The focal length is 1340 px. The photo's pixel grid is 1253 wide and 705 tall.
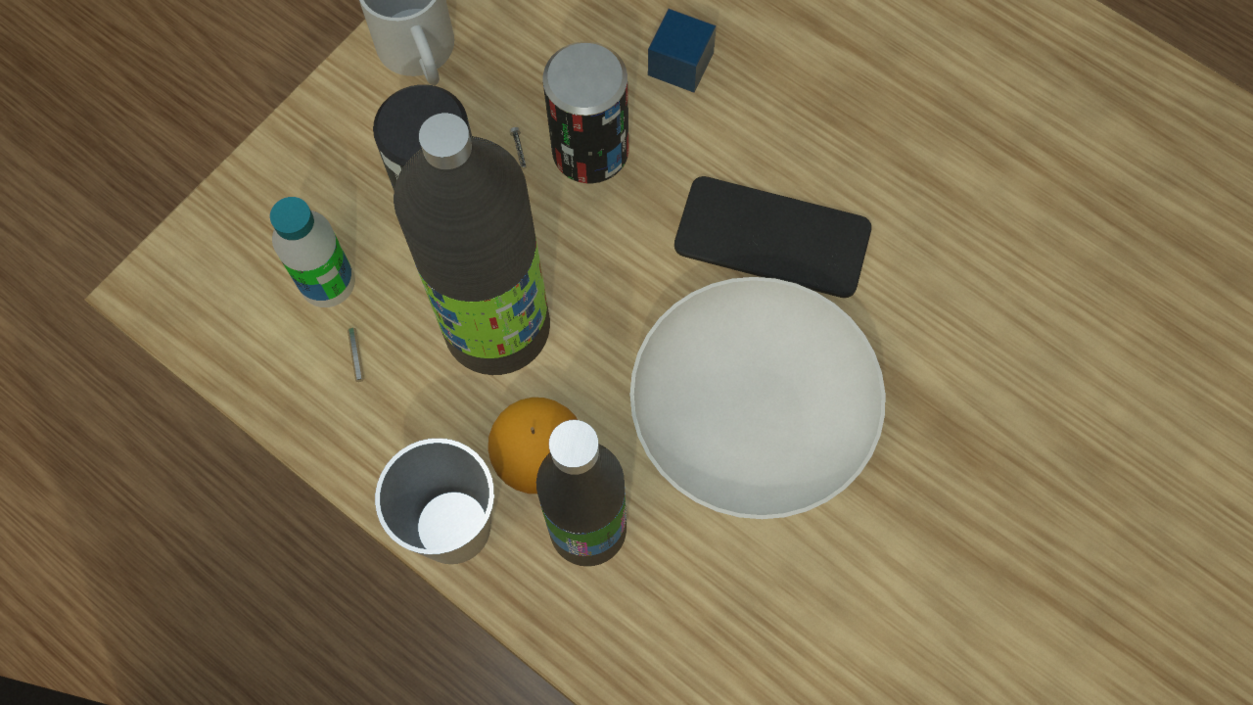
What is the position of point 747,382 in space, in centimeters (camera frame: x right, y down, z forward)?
(9.7, 2.4, 107.1)

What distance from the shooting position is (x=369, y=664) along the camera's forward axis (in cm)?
181.6

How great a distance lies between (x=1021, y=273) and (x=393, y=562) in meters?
1.063

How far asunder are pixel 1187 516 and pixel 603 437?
0.457 meters

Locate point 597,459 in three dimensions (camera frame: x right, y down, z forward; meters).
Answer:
(-0.018, 0.067, 0.839)

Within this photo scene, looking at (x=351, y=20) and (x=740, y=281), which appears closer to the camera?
(x=740, y=281)

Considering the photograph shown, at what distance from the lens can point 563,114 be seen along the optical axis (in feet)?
3.397

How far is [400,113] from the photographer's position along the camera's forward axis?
1039 mm

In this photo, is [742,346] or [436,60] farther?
[436,60]

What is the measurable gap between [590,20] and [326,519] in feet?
3.138

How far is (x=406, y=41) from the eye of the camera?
1.128 meters

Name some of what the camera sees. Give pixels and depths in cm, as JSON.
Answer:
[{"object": "cube", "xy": [681, 50], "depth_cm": 113.2}, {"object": "bolt", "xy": [516, 134], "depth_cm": 114.9}]

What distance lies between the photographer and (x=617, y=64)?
1.038 metres

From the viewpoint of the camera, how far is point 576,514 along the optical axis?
2.904 feet

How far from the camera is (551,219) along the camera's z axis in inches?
44.40

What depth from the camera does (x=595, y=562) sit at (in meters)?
1.014

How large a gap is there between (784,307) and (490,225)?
0.304 meters
